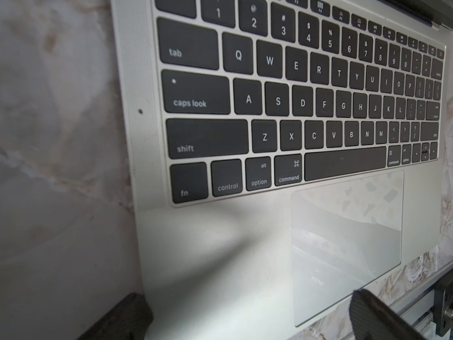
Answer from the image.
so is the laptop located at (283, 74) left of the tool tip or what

no

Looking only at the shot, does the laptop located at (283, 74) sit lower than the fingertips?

No.

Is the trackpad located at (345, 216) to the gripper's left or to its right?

Right, judging by the image.

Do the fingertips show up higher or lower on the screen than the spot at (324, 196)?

The fingertips are lower in the frame.

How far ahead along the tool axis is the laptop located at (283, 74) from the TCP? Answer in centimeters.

Estimated 7.0 cm.

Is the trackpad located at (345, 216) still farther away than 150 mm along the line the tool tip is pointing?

no

